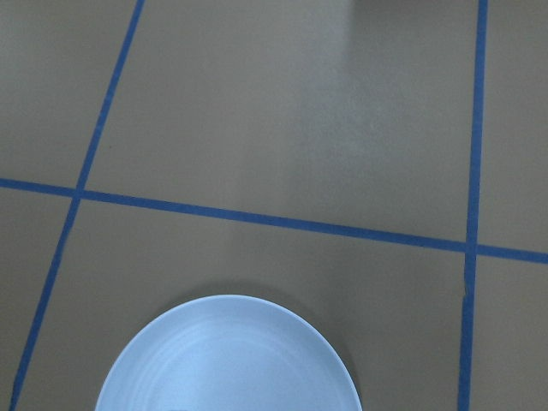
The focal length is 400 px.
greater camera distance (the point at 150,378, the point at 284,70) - the point at 284,70
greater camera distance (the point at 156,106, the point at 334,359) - the point at 156,106
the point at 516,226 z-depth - 0.37 meters
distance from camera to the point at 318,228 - 0.39 meters
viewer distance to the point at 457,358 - 0.35 meters
